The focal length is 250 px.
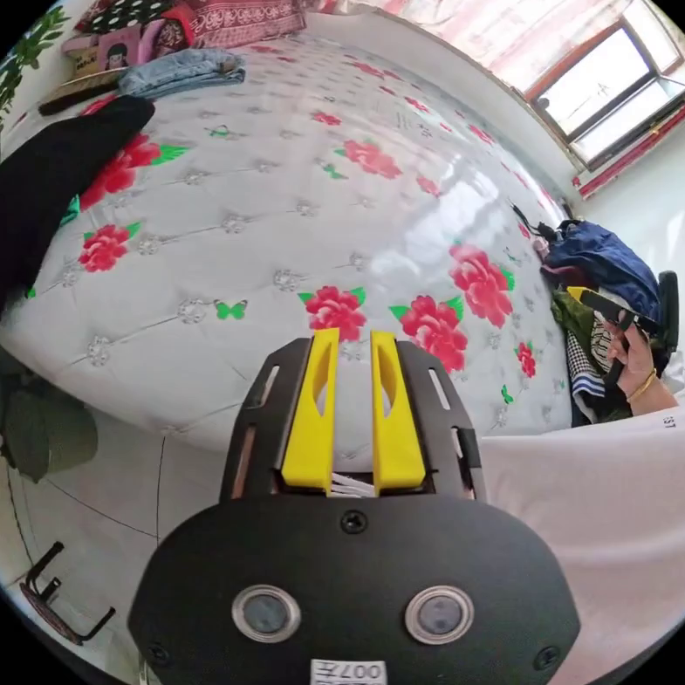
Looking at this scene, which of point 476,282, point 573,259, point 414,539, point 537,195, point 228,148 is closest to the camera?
point 414,539

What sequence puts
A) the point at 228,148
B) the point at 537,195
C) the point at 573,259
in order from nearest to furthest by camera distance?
the point at 228,148, the point at 573,259, the point at 537,195

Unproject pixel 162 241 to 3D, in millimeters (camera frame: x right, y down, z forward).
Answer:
(-244, -131, 262)

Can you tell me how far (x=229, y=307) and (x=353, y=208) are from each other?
27.9cm

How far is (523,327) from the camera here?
487mm

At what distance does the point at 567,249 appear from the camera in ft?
1.996

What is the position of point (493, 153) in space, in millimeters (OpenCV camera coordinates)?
(850, -1079, 969)

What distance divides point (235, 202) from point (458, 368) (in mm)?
439

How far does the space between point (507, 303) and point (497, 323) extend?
0.088 m

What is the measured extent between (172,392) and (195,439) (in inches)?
2.21

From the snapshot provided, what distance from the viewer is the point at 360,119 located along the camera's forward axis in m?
0.539

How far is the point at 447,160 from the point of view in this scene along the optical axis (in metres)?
0.642

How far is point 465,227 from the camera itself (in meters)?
0.521

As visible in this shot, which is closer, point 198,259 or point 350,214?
point 198,259

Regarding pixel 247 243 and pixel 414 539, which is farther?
pixel 247 243

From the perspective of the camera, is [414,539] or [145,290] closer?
[414,539]

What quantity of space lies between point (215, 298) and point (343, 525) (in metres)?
0.284

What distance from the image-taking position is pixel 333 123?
0.481m

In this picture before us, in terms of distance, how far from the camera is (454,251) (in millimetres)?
467

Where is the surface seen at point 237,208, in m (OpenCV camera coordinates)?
(-0.160, -0.198, 0.315)

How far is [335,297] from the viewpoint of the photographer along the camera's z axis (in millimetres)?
332

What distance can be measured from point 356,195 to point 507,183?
3.241 ft

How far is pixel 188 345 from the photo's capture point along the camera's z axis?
24.1 centimetres
